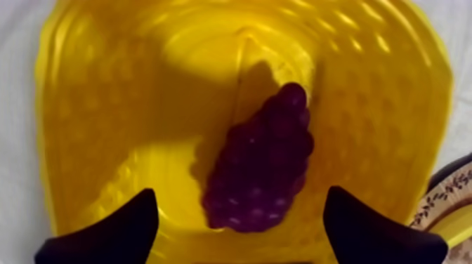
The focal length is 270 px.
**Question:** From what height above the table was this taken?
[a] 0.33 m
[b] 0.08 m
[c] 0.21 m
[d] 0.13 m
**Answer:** [c]

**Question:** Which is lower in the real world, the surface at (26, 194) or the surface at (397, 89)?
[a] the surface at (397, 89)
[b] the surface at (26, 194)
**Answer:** [b]

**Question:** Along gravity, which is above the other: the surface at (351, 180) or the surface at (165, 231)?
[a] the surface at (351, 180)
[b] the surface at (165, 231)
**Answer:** [a]

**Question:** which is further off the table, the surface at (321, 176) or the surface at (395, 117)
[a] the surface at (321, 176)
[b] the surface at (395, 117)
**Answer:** [b]

